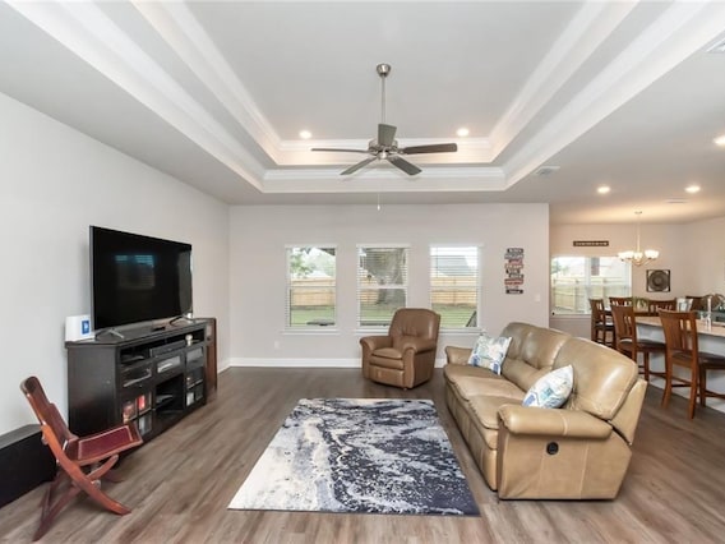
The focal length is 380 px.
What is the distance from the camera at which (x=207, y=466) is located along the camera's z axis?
2.98m

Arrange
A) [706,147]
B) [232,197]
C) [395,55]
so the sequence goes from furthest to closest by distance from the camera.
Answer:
[232,197] → [706,147] → [395,55]

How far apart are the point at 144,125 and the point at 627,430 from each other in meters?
4.24

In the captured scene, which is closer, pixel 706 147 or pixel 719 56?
pixel 719 56

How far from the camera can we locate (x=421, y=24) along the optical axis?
8.57 feet

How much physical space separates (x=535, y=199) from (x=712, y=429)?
356 centimetres

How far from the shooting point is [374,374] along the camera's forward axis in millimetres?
5147

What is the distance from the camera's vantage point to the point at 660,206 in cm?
656

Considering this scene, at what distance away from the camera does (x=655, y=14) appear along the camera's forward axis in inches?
85.1

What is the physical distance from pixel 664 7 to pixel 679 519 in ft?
10.0

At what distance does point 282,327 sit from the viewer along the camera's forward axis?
638 centimetres

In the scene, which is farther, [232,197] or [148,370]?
[232,197]

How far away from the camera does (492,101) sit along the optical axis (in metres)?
3.76

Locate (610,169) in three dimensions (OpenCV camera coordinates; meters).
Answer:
(2.89, -1.20, 4.35)

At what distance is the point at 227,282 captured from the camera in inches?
250

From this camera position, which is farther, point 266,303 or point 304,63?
point 266,303

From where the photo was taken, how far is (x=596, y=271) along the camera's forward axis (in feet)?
29.0

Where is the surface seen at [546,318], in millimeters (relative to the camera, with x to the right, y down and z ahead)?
(3018, 762, 6120)

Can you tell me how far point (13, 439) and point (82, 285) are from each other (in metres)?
1.32

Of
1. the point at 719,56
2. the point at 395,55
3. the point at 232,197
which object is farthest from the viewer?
the point at 232,197

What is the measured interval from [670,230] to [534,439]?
899 cm

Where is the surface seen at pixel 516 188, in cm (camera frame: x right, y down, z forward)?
(214, -116, 520)

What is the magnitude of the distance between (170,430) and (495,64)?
4.46 metres
